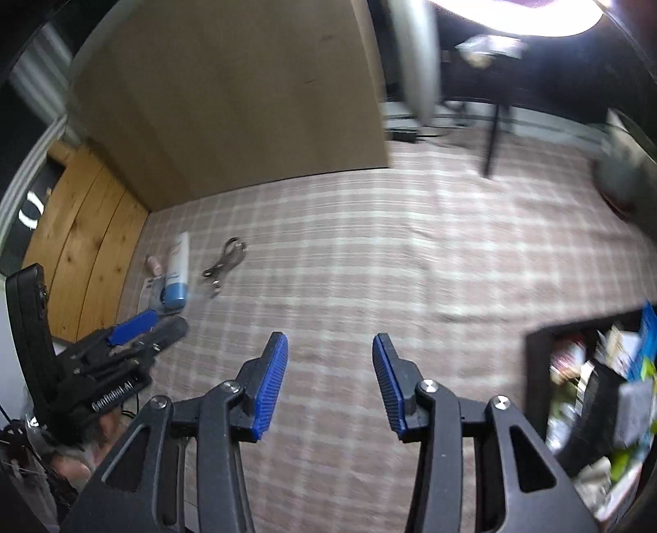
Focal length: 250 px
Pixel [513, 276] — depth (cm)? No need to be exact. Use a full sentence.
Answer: From the lens, pixel [513, 276] is about 23cm away.
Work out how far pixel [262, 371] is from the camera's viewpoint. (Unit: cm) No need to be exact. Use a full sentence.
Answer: Pixel [262, 371] sits 9cm from the camera.
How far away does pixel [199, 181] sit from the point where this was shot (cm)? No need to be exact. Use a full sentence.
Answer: From the viewpoint of this photo, pixel [199, 181] is 40cm away.
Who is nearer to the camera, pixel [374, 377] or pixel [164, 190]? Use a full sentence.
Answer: Of pixel [164, 190] and pixel [374, 377], the one nearer the lens is pixel [374, 377].
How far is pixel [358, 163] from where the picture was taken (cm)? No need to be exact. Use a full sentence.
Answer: The distance between the camera and pixel [358, 163] comes out to 34cm.
